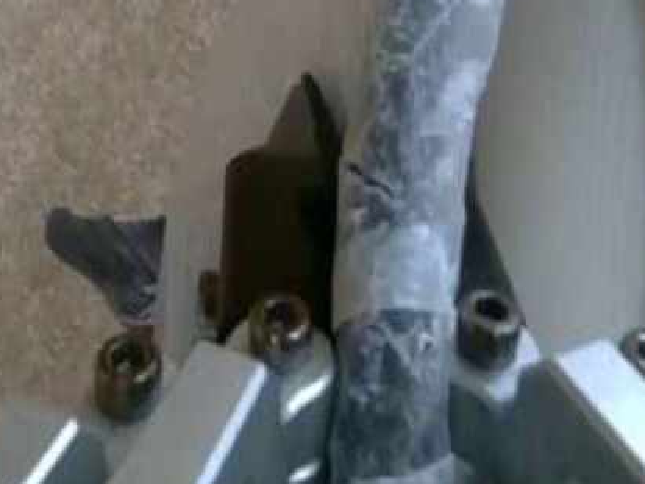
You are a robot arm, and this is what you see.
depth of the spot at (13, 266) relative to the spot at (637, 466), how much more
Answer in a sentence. In this image, the spot at (13, 266) is behind the spot at (637, 466) by roughly 11.9 inches.
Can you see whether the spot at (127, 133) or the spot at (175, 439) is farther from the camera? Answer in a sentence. Of the spot at (127, 133) and the spot at (175, 439), the camera is farther from the spot at (127, 133).
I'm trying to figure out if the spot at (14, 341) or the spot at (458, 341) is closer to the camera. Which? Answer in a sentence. From the camera's viewpoint, the closer of the spot at (14, 341) and the spot at (458, 341) is the spot at (458, 341).
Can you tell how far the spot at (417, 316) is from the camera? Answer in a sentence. Looking through the camera, the spot at (417, 316) is about 3.8 inches away.
